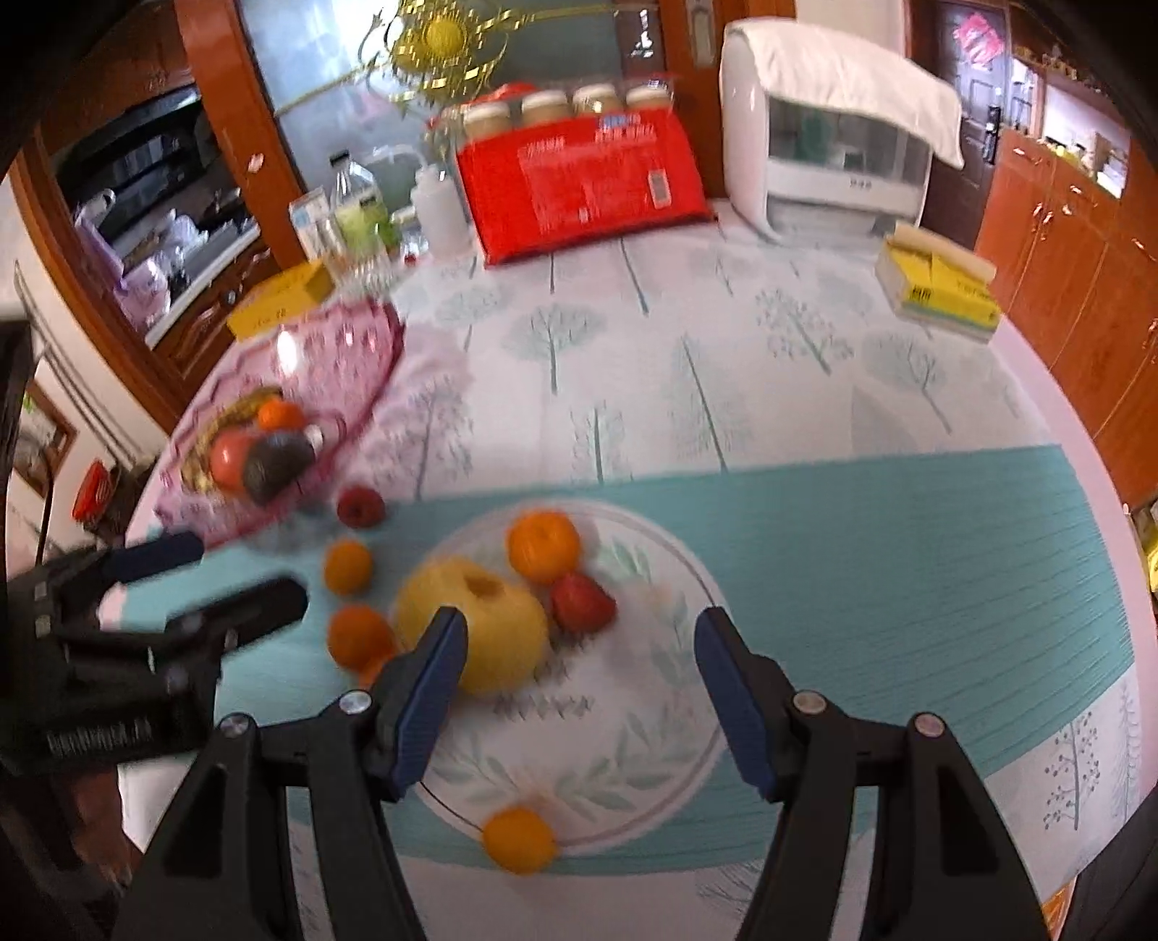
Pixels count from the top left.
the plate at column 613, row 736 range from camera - 19.9 centimetres
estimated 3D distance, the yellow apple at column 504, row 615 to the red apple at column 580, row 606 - 4.1 centimetres
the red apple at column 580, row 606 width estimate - 3.3 centimetres
